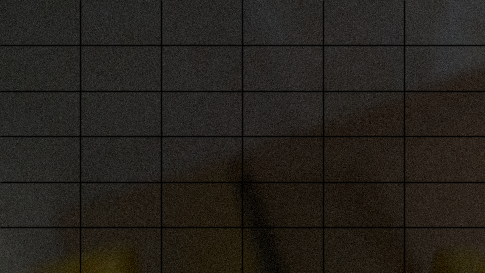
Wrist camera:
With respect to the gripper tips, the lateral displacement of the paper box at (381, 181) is 20 mm right.
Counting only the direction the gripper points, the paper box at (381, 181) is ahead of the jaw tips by 9 mm.
